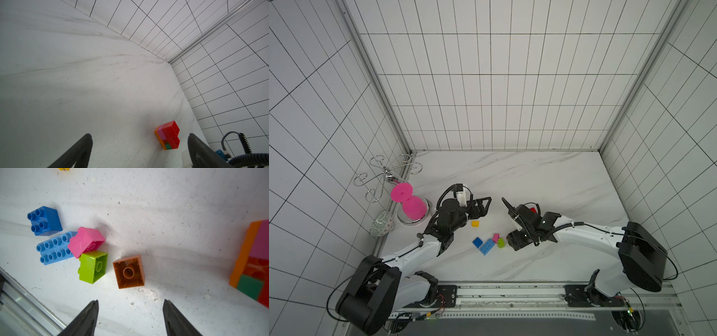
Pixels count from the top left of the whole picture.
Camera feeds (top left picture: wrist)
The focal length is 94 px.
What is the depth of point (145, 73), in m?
0.455
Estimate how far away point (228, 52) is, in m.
0.600
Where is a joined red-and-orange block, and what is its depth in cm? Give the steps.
Position in the image: (168, 135)
Opposite edges: (159, 141), (179, 131)
Span in pixels = √((179 - 159)² + (141 - 131)²) = 22 px
True span ≈ 7.0 cm
Depth = focal length × true span / span in pixels = 94 × 7.0 / 22 = 29.9 cm
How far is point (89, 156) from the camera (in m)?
0.092
